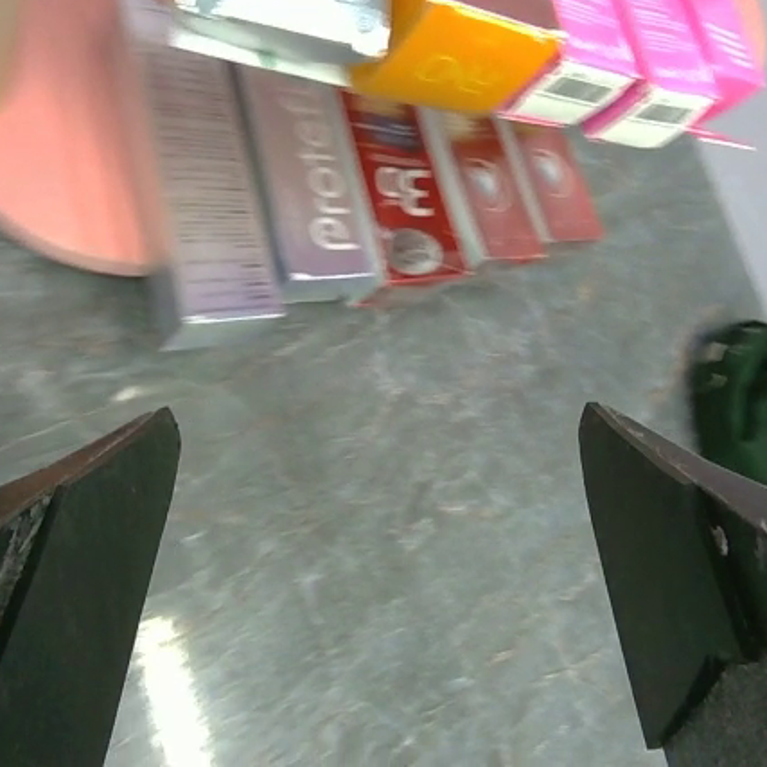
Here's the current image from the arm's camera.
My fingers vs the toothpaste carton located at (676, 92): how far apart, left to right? 9.8 cm to the right.
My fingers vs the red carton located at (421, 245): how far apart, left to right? 2.1 cm to the right.
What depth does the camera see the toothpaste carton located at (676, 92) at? 23.1 cm.
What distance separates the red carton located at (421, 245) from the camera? 36.4 cm.
